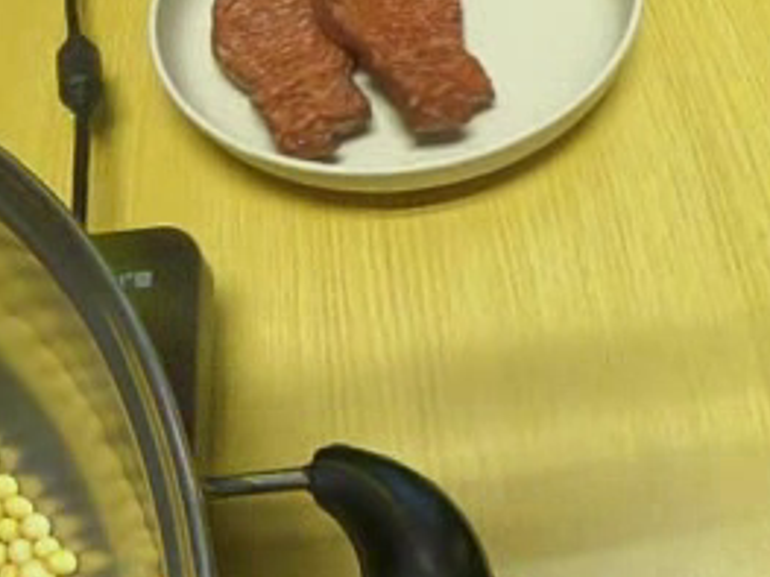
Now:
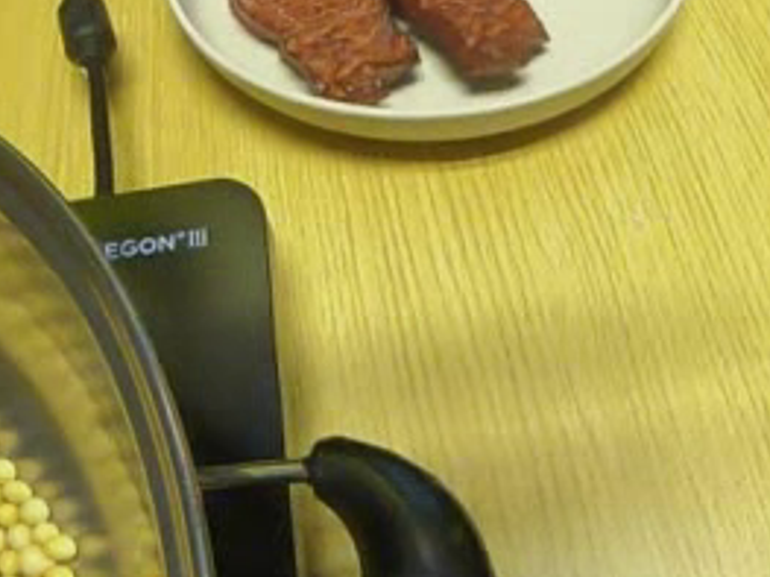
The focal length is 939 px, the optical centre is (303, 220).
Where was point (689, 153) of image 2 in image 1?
[616, 210]
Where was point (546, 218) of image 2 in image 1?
[473, 269]
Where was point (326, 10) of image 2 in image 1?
[293, 63]
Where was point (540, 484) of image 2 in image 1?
hidden
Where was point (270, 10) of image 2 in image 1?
[244, 61]
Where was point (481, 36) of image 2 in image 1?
[426, 95]
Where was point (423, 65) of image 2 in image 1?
[375, 119]
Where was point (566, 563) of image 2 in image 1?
out of view
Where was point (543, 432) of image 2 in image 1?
[441, 465]
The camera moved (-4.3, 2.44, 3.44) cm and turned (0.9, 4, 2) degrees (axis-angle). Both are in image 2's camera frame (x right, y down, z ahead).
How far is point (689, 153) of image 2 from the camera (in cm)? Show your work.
In image 1: (616, 210)
Lens distortion: too large to triangulate
Depth ≈ 30.9 cm
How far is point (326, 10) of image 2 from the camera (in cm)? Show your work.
In image 1: (293, 63)
Lens distortion: too large to triangulate
Depth ≈ 34.6 cm
